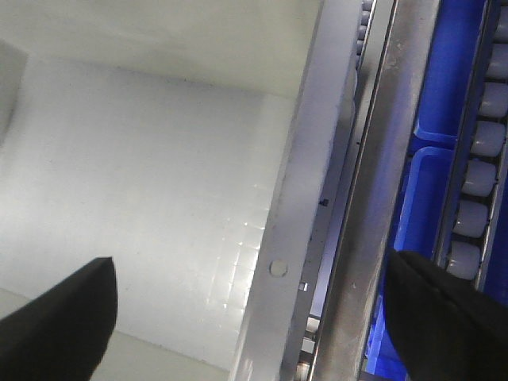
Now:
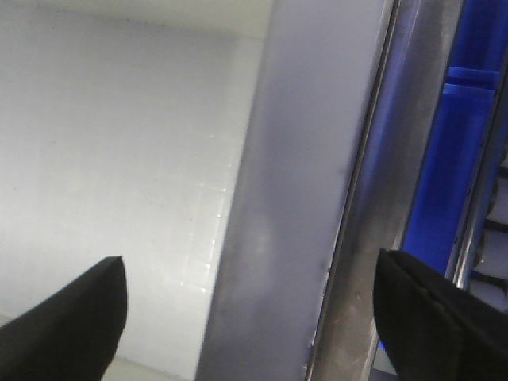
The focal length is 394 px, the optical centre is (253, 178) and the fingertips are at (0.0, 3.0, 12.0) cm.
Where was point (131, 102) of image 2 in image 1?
[183, 142]
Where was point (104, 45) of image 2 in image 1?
[165, 98]
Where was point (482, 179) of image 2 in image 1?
[448, 203]
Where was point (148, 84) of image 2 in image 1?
[198, 128]
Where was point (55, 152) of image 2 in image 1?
[119, 177]
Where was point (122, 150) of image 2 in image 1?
[173, 177]
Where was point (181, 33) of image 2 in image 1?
[224, 91]
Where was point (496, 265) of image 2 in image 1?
[462, 268]
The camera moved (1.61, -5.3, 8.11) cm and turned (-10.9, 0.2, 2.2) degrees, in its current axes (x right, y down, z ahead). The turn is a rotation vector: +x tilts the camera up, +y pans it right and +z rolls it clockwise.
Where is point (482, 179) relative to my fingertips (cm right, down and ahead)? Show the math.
Match in image 1: (448, 203)
Lens distortion: small
Without the rotation = (448, 203) rotated by (10.9, -0.2, -2.2) degrees = (447, 120)
Disparity in y = 120 - 179 = -59 px
Pixels from centre = 120 - 178 = -58 px
Depth = (focal length * move down - pixels from centre * move ahead) / disparity = (394 * (-5.3) - (-58) * 8.11) / (-59) = (-2088.2 - (-470.38)) / (-59) = -1617.82 / (-59) = 27.4 cm
Right of the camera ~ 15.7 cm
Down from the camera ~ 0.1 cm
Offset = (right, down, depth) - fingertips = (15.7, 0.1, 27.4) - (0.0, 3.0, 12.0) = (15.7, -2.9, 15.4) cm
Between the fingers? no
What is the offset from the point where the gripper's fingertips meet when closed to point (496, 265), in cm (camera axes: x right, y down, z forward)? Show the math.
Match in image 1: (462, 268)
Lens distortion: small
Without the rotation = (462, 268) rotated by (10.9, -0.2, -2.2) degrees = (457, 184)
Disparity in y = 184 - 265 = -81 px
Pixels from centre = 184 - 178 = 6 px
Depth = (focal length * move down - pixels from centre * move ahead) / disparity = (394 * (-5.3) - 6 * 8.11) / (-81) = (-2088.2 - 48.66) / (-81) = -2136.86 / (-81) = 26.4 cm
Right of the camera ~ 16.1 cm
Down from the camera ~ 5.8 cm
Offset = (right, down, depth) - fingertips = (16.1, 5.8, 26.4) - (0.0, 3.0, 12.0) = (16.1, 2.8, 14.4) cm
Between the fingers? no
